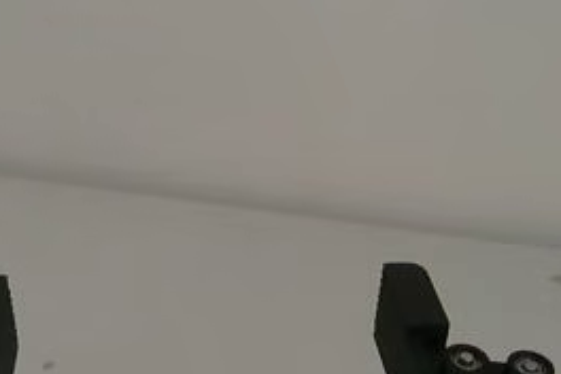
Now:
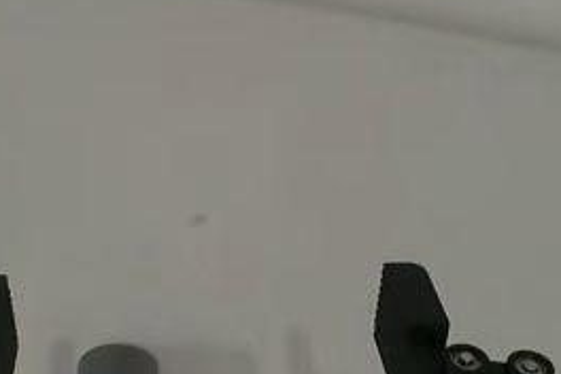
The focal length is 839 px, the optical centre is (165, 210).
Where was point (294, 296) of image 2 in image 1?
out of view
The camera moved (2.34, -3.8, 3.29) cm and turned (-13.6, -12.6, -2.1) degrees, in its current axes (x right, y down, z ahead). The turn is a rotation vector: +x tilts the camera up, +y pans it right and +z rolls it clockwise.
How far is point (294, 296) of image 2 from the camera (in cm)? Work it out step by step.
Same point in image 1: out of view, so can't triangulate
Depth by eye ≈ 38.7 cm
